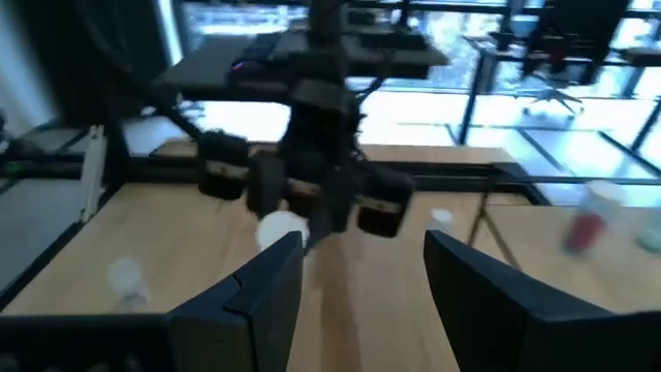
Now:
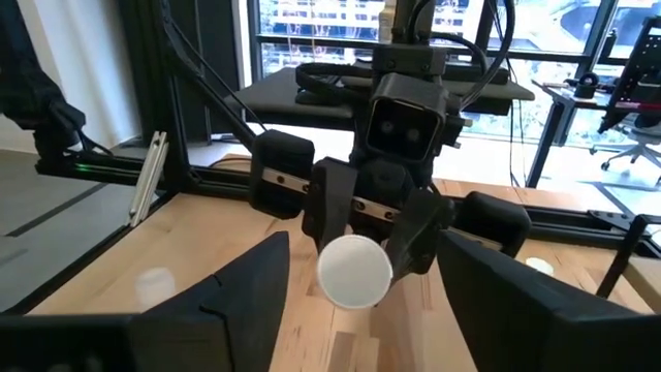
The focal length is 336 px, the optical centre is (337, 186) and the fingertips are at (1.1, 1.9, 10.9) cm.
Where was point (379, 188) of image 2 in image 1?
[304, 171]
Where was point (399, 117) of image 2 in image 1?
[313, 114]
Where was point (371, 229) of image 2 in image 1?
[302, 200]
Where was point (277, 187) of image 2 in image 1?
[221, 177]
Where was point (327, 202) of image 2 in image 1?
[263, 188]
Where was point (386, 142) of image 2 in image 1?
[307, 133]
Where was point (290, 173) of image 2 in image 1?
[231, 163]
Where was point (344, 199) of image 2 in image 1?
[276, 186]
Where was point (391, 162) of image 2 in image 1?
[312, 151]
